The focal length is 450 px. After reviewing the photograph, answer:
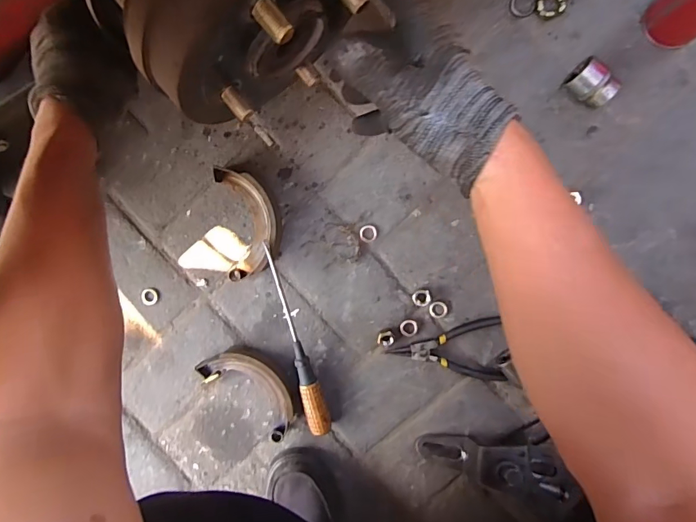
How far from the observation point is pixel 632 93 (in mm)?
528

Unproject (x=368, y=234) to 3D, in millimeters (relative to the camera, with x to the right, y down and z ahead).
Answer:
(24, -33, 555)

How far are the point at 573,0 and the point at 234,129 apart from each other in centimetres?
41.3

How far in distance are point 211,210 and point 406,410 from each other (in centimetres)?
35.8

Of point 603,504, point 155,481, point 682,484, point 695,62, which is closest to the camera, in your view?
point 682,484

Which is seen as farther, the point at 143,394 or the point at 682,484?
the point at 143,394

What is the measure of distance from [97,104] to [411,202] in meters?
0.356

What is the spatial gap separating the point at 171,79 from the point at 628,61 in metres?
0.508

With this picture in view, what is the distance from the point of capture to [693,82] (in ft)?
1.729

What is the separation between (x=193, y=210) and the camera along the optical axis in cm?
56.3

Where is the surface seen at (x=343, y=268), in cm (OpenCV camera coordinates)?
(-0.7, 1.0, 56.0)

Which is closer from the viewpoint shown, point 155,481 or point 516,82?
point 516,82

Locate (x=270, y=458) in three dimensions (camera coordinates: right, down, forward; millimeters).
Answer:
(-105, 263, 589)

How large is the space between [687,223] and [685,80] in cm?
15.8

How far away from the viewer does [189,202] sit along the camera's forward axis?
563mm

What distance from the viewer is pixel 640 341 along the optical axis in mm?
257

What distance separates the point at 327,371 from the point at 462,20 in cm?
45.5

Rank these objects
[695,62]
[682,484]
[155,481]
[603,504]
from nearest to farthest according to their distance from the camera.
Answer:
1. [682,484]
2. [603,504]
3. [695,62]
4. [155,481]

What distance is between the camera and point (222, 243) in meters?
0.567

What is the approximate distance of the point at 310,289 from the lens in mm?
569

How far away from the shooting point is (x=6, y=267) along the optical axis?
265 millimetres

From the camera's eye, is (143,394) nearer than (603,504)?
No

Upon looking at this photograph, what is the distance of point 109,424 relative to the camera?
272 mm
